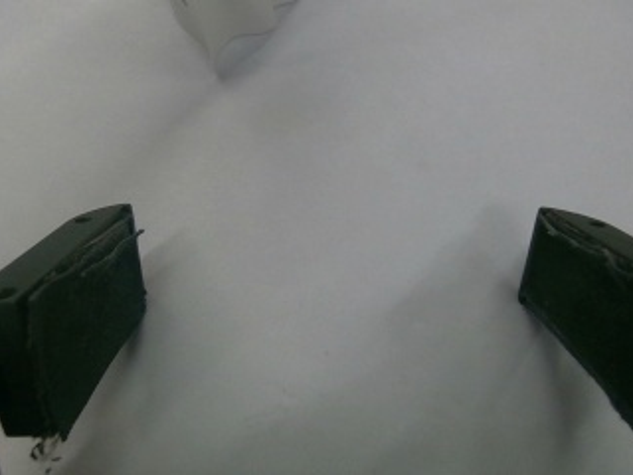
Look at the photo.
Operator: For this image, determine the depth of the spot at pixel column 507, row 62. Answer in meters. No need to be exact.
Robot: Around 0.13 m.
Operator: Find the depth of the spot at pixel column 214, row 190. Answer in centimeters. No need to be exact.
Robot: Around 11 cm.
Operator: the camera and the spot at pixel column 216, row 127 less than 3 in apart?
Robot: Nope.
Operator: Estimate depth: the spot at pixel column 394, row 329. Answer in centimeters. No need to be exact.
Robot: Around 10 cm.
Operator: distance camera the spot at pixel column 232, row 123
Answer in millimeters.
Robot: Around 117 mm.
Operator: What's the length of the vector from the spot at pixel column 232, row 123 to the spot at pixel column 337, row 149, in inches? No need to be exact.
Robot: Around 1 in.
